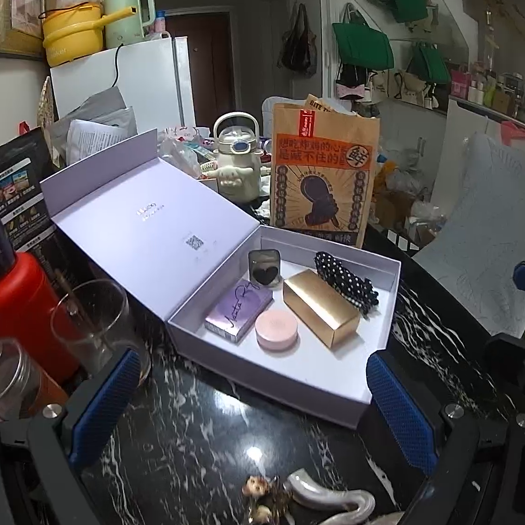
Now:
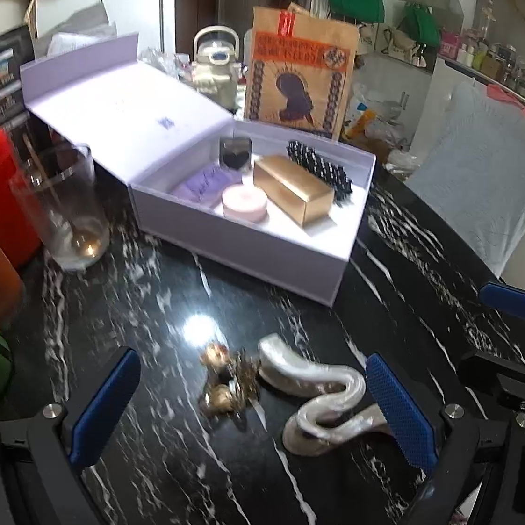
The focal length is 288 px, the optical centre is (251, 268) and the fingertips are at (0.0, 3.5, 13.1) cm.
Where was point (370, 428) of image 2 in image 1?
out of view
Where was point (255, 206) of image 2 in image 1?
[286, 336]
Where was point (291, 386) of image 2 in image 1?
[316, 506]
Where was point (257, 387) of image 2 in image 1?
[289, 504]
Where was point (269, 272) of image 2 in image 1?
[300, 404]
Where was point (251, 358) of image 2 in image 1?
[284, 486]
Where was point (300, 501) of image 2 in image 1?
out of view
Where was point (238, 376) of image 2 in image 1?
[274, 500]
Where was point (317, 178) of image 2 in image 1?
[345, 296]
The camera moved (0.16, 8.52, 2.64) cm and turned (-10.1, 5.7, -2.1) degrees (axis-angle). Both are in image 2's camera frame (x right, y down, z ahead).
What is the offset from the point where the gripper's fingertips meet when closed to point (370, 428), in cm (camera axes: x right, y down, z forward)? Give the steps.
In image 1: out of view, so can't triangulate
Depth ≈ 15.6 cm
Right of the camera ≈ 7.9 cm
Down from the camera ≈ 10.6 cm
Offset = (right, down, depth) − fingertips = (7.9, 10.6, 15.6) − (0.0, 3.5, 13.1) = (7.9, 7.1, 2.5) cm
If I closed now, would that point be between the fingertips? no
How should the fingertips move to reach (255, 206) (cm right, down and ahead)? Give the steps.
In image 1: (286, 336)
Lens distortion: small
With the camera's turn undone = (286, 336) rotated by (10.1, -5.7, 2.1) degrees = (255, 284)
Disparity in y = 284 − 206 = 78 px
Pixels from centre = 284 − 268 = 16 px
Depth = (focal length × move down − pixels from centre × move ahead) / disparity = (288 × 8.52 − 16 × 2.64) / 78 = (2453.76 − 42.24) / 78 = 2411.52 / 78 = 30.9 cm
Right of the camera = (x − centre x) × depth / focal length = (255 − 251) × 30.9 / 288 = 0.4 cm
Down from the camera = (y − centre y) × depth / focal length = (206 − 268) × 30.9 / 288 = -6.7 cm
Offset = (right, down, depth) − fingertips = (0.4, -6.7, 30.9) − (0.0, 3.5, 13.1) = (0.4, -10.2, 17.8) cm
If I closed now, would that point be between the fingertips? no
